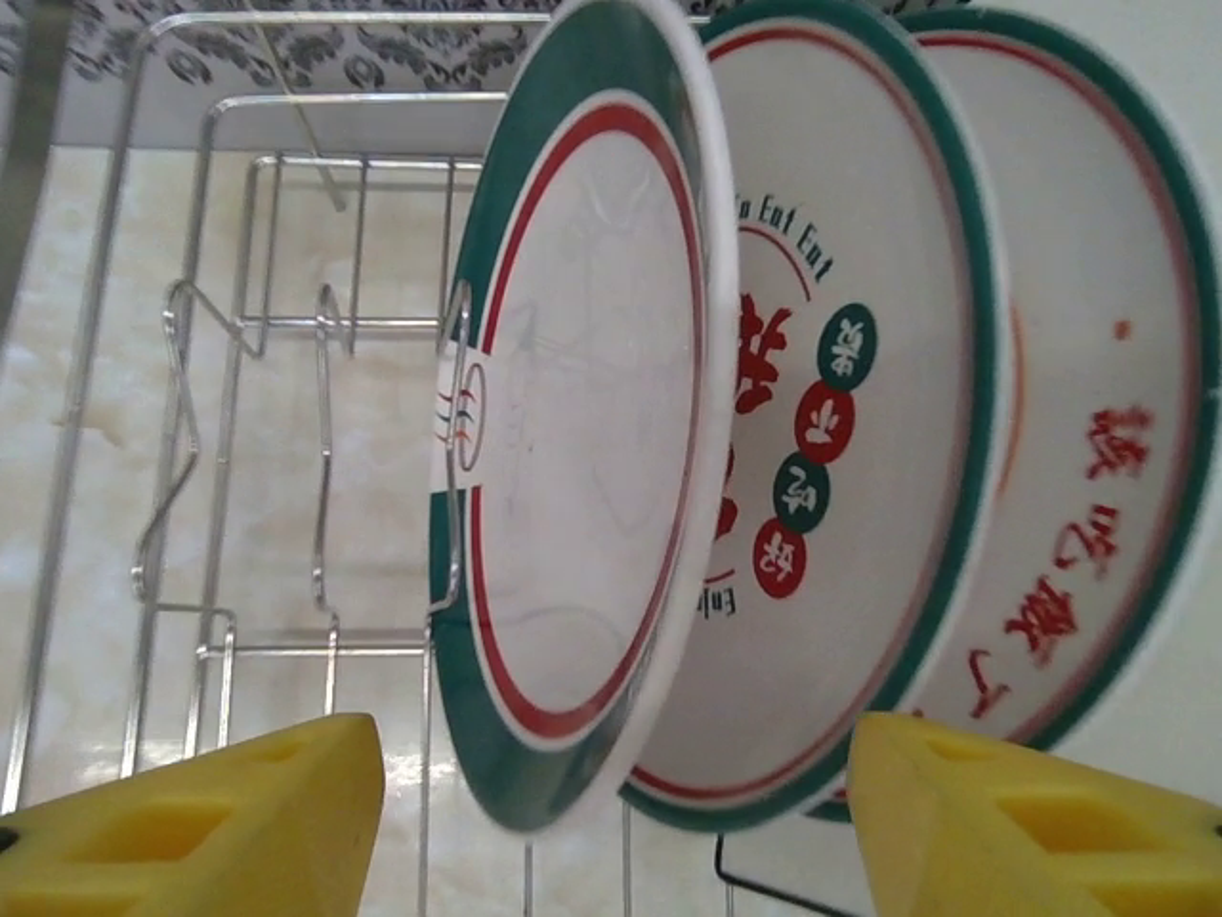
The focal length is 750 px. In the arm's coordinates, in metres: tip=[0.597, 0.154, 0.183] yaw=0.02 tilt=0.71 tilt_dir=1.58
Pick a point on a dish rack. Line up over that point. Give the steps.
Dish rack: pixel (346, 176)
Spot straight below the gripper: (614, 740)
Offset right in the picture ≈ -0.101 m
Offset up in the picture ≈ 0.196 m
Picture right, in the arm's axes = (cos(yaw), sin(yaw)) = (cos(0.02), sin(0.02)) = (1.000, 0.020)
Picture up, in the arm's axes = (-sin(yaw), cos(yaw)) = (-0.020, 1.000)
Move = offset right * picture right + offset up * picture up = -0.101 * (1.000, 0.020) + 0.196 * (-0.020, 1.000) = (-0.105, 0.194) m
Goal = tip + move = (0.597, 0.154) + (-0.105, 0.194) = (0.492, 0.348) m
Distance to move = sqrt((-0.105)^2 + 0.194^2) = 0.221 m
Lined up before the move (within 0.02 m)? 0.221 >= 0.02, so no
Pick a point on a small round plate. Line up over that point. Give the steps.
Small round plate: pixel (871, 400)
Spot straight below the gripper: (614, 740)
Offset right in the picture ≈ 0.046 m
Offset up in the picture ≈ 0.056 m
Picture right, in the arm's axes = (cos(yaw), sin(yaw)) = (cos(0.02), sin(0.02)) = (1.000, 0.020)
Picture up, in the arm's axes = (-sin(yaw), cos(yaw)) = (-0.020, 1.000)
Move = offset right * picture right + offset up * picture up = 0.046 * (1.000, 0.020) + 0.056 * (-0.020, 1.000) = (0.045, 0.057) m
Goal = tip + move = (0.597, 0.154) + (0.045, 0.057) = (0.642, 0.211) m
Distance to move = sqrt(0.045^2 + 0.057^2) = 0.073 m
Lined up before the move (within 0.02 m)? 0.073 >= 0.02, so no
